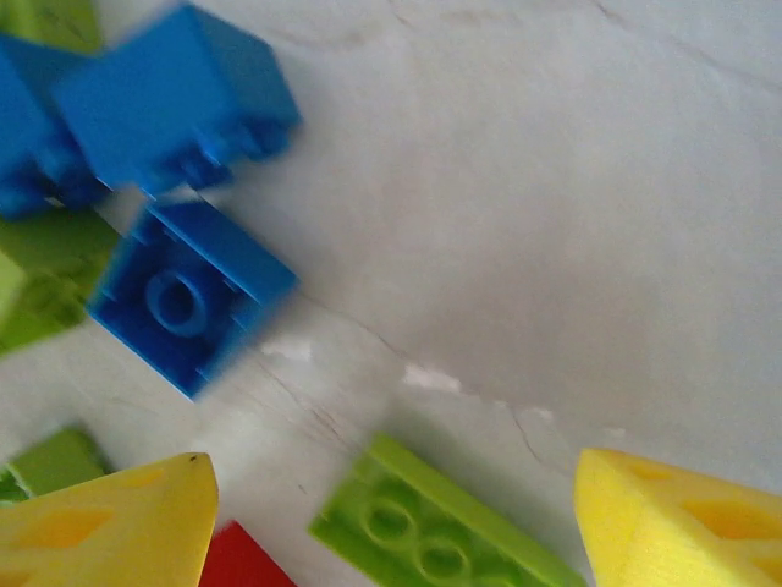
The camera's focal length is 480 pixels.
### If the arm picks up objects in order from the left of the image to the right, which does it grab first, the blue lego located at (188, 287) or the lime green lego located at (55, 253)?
The lime green lego

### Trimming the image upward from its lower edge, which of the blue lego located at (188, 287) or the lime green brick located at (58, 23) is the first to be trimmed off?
The blue lego

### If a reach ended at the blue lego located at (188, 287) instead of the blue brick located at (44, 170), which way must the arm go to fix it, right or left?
Left

